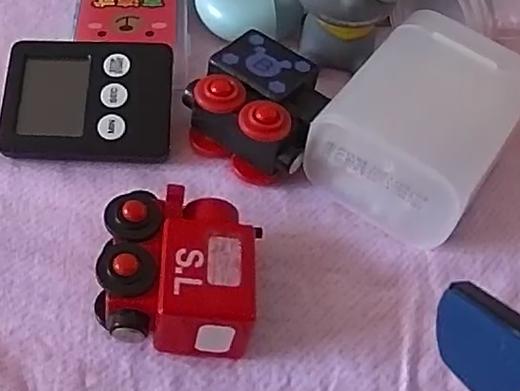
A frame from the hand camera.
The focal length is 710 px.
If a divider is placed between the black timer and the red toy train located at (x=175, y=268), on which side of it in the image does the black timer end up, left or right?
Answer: left
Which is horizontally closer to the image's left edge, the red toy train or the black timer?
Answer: the black timer
